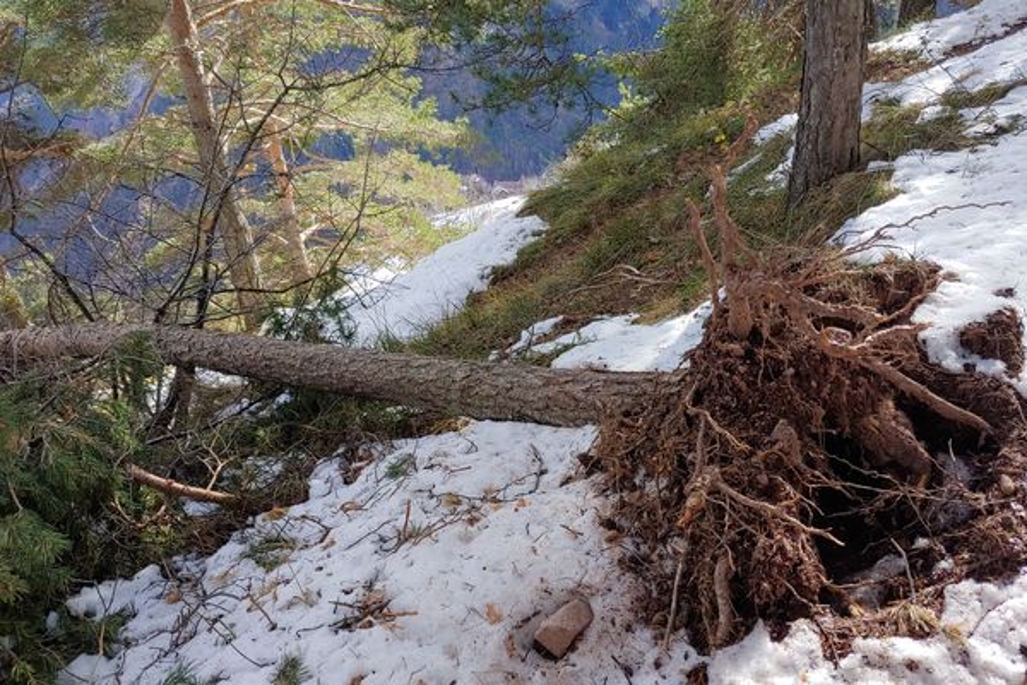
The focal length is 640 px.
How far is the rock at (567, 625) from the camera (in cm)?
202.7
